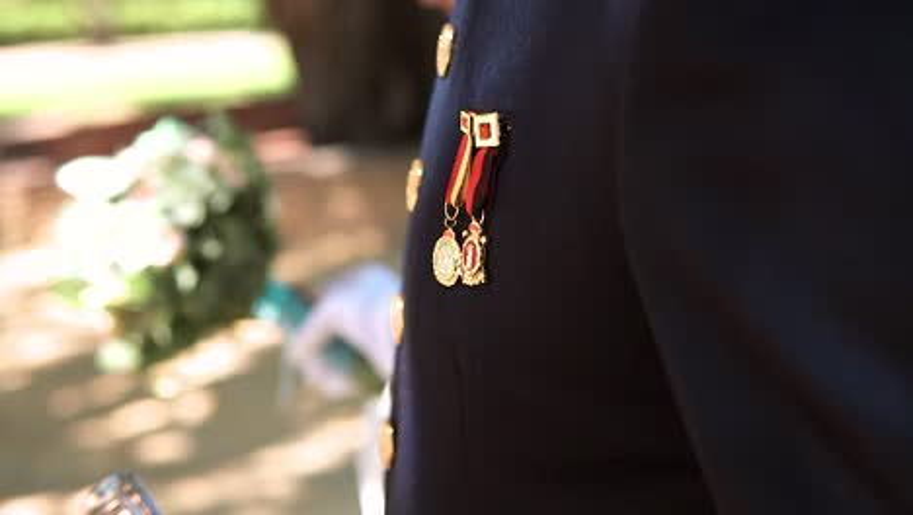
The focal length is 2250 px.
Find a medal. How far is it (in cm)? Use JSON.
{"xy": [453, 211], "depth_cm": 89.3}
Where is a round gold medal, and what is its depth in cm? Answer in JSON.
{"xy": [447, 260], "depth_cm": 89.0}
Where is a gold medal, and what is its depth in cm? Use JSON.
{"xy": [473, 256], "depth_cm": 87.0}
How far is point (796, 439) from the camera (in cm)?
72.9
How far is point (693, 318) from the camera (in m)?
0.747
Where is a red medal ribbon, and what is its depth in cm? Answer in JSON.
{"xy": [459, 172], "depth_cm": 88.4}
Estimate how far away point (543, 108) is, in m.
0.830
